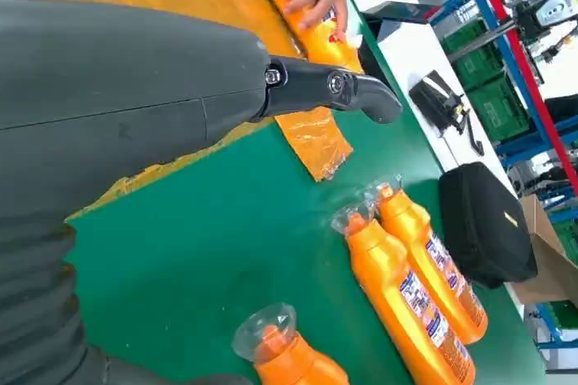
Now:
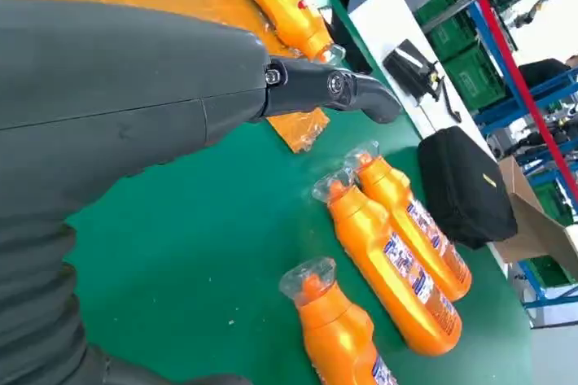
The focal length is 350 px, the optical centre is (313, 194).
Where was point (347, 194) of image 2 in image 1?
[366, 228]
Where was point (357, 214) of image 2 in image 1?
[375, 249]
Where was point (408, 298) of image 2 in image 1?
[421, 340]
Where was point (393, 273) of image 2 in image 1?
[408, 313]
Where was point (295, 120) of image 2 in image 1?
[319, 148]
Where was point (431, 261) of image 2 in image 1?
[447, 302]
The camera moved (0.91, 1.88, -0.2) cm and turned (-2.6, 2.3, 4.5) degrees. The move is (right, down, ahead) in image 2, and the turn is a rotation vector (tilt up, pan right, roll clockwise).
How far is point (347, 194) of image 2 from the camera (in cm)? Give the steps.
Same point in image 1: (366, 228)
Lens distortion: small
Without the rotation = (366, 228) rotated by (2.6, -2.3, -4.5) degrees = (353, 208)
Parallax in y = 208 − 194 = 14 px
Pixels from centre = 208 − 194 = 14 px
Depth = (focal length × move down − pixels from centre × move ahead) ÷ parallax = (350 × 1.88 − 14 × (-0.2)) ÷ 14 = (658 − (-2.8)) ÷ 14 = 660.8 ÷ 14 = 47.2 cm
